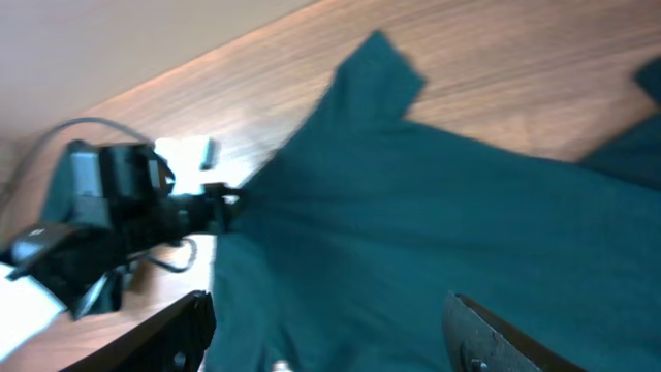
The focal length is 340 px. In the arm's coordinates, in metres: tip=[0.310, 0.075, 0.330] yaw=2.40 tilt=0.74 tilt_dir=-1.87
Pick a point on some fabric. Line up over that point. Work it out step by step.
Fabric: at (398, 213)
Where the gripper would land: (431, 273)
Offset right in the image ≈ -0.038 m
Offset up in the image ≈ 0.075 m
Image right, in the arm's axes = (cos(yaw), sin(yaw)) = (cos(2.40), sin(2.40)) = (-0.737, 0.675)
Image up, in the arm's axes = (-sin(yaw), cos(yaw)) = (-0.675, -0.737)
Move = offset right × image right + offset up × image up = -0.038 × (-0.737, 0.675) + 0.075 × (-0.675, -0.737) = (-0.023, -0.081) m
New position = tip + move = (0.310, 0.075) + (-0.023, -0.081) = (0.287, -0.006) m
Distance to move = √((-0.023)² + (-0.081)²) = 0.084 m
Lined up already (within 0.02 m)? 0.084 ≥ 0.02, so no
